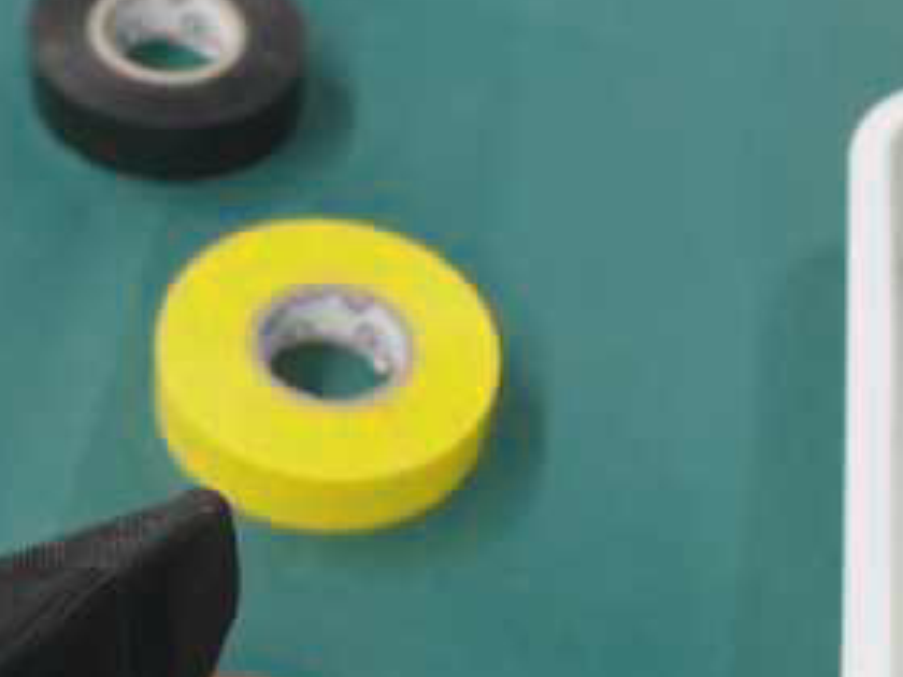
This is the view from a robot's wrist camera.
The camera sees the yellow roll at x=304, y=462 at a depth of 43.4 cm.
